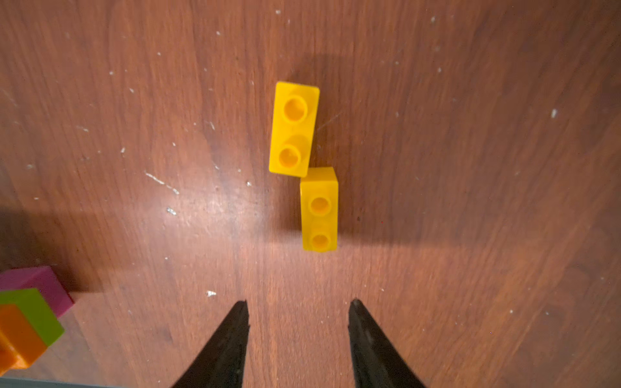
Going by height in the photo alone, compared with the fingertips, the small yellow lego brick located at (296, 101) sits higher.
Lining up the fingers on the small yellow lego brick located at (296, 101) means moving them 0 inches left and 3 inches up.
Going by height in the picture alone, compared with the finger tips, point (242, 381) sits lower.
